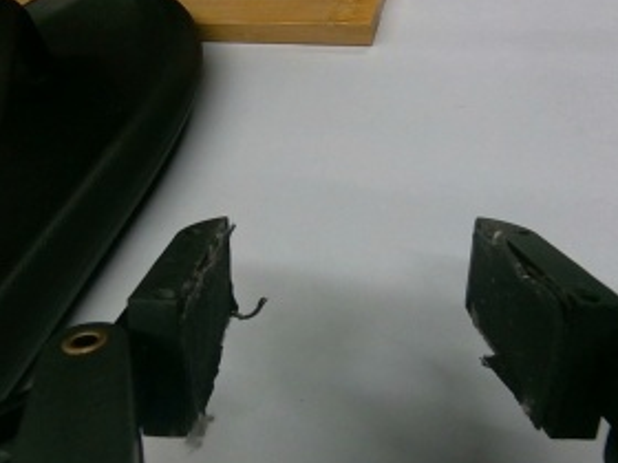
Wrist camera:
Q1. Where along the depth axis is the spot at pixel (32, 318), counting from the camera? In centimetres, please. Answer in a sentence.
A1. The spot at pixel (32, 318) has a depth from the camera of 12.5 centimetres.

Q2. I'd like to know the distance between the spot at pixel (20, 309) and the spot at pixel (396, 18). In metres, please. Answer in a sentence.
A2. The spot at pixel (396, 18) lies at a distance from the spot at pixel (20, 309) of about 0.174 metres.

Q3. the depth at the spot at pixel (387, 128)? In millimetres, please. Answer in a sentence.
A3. The spot at pixel (387, 128) is at a depth of 165 millimetres.

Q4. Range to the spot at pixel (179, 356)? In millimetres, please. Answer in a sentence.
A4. From the lens, the spot at pixel (179, 356) is about 69 millimetres away.

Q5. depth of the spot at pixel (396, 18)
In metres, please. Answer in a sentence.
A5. Seen from the camera, the spot at pixel (396, 18) lies at a depth of 0.200 metres.

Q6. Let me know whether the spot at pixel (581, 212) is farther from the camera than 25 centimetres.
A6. No.

